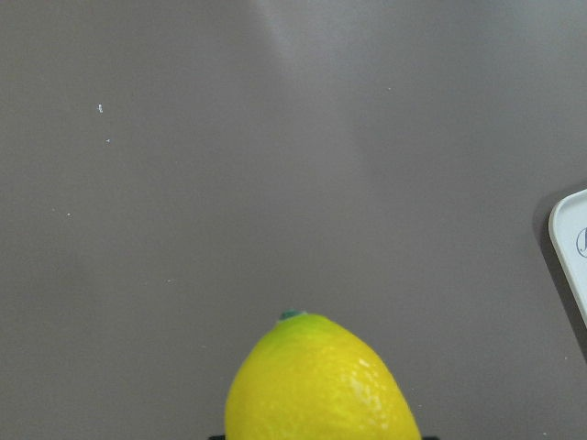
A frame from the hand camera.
Q1. camera to the surface at [563, 372] distance pls
A1. About 0.384m

Q2. Tell me the distance between the camera and the surface at [165, 321].
A2. About 0.330m

Q3. Which lies at a shorter distance from the camera: the surface at [537, 387] or the surface at [18, 336]?
A3. The surface at [18, 336]

Q4. What's the range from the camera to the surface at [361, 100]?
A4. About 0.394m

